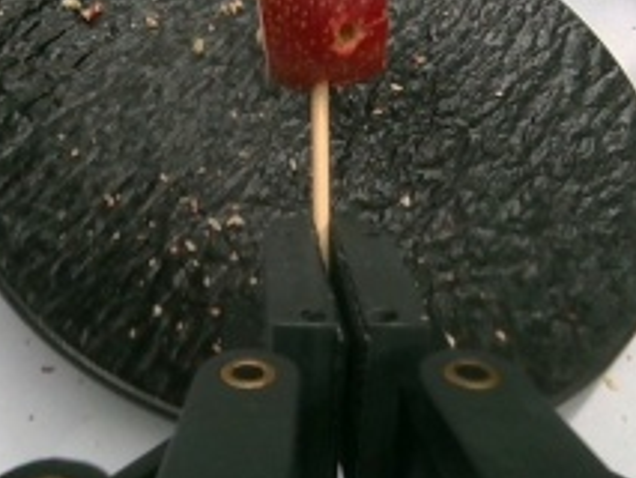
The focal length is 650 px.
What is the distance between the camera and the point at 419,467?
0.076 m

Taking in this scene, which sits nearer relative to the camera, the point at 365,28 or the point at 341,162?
the point at 365,28

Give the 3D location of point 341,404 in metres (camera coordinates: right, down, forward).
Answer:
(0.003, 0.021, 0.084)

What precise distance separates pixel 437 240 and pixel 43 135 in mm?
114

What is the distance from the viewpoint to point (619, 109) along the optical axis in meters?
0.216

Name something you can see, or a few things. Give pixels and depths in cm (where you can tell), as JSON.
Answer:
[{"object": "round black plate", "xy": [73, 174], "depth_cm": 16.9}, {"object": "thin wooden skewer", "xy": [323, 159]}]

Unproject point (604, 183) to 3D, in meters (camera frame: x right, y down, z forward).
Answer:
(0.084, -0.016, 0.201)

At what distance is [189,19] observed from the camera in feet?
0.701

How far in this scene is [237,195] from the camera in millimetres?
182

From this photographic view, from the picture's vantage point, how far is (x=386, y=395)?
0.258 ft

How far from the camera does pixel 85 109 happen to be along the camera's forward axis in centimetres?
18.3

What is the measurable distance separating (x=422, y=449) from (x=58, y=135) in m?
0.141

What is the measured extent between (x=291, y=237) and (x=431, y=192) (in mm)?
105

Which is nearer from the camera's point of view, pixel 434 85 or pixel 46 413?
pixel 46 413

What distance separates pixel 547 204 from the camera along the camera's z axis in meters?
0.197

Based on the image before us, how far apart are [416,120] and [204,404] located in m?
0.163

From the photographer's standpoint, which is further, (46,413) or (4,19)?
(4,19)

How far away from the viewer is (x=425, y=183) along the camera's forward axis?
198 millimetres
